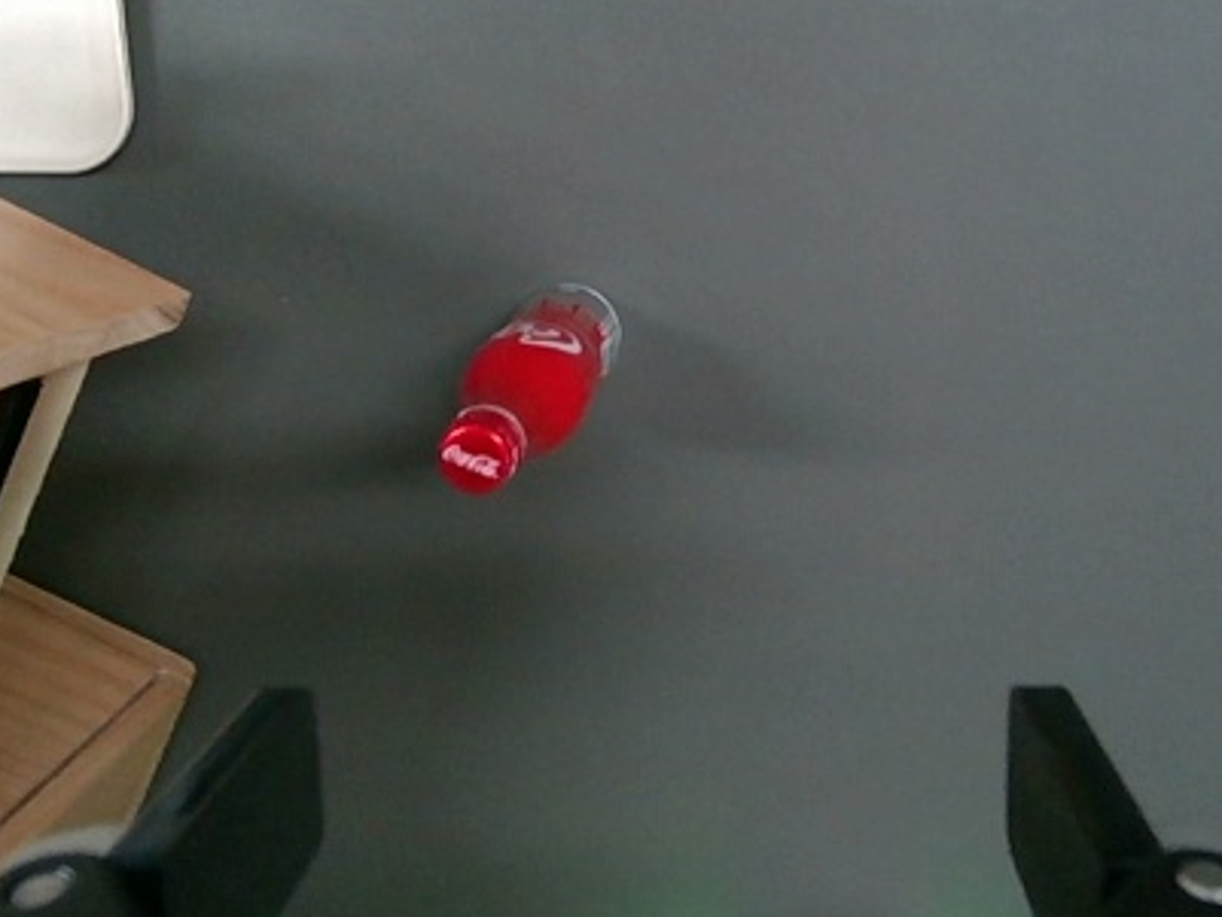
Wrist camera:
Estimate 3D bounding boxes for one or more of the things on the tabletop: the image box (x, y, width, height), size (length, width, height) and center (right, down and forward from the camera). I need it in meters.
- red coca-cola bottle: [439, 283, 183, 211]; [0.049, 0.040, 0.185]; [-0.027, -0.041, 0.514] m

